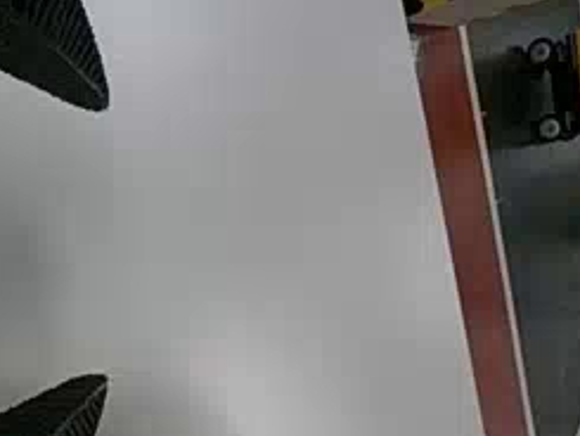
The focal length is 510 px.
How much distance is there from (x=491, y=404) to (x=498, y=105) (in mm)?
1776

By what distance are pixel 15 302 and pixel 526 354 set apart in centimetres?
337.9

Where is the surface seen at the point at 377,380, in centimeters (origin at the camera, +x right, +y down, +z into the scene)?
(7.0, 12.9, 40.0)

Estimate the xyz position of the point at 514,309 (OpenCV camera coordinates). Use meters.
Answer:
(1.360, 0.551, 3.012)

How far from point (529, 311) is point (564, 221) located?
1303 mm

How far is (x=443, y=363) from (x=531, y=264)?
3.206m

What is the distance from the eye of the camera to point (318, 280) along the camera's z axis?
0.358m

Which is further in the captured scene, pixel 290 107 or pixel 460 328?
pixel 460 328

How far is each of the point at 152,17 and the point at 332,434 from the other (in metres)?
0.286

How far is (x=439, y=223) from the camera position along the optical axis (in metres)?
0.507

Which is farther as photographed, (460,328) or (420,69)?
(420,69)

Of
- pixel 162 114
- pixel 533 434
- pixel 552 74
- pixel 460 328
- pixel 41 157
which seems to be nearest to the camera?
pixel 41 157

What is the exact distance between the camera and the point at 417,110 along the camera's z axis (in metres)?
0.497

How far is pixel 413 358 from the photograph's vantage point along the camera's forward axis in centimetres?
44.5

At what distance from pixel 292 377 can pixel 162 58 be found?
20.6 cm

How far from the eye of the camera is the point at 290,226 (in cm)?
34.1

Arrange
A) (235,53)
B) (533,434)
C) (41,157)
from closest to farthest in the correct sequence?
(41,157)
(235,53)
(533,434)

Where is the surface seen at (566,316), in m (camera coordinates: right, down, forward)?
(2.182, 0.773, 3.895)

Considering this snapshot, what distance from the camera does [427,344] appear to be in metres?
0.468

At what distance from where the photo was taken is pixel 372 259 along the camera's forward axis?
412mm

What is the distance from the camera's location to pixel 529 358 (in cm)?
312.5

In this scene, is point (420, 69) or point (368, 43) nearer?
point (368, 43)

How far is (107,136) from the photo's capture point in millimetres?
250
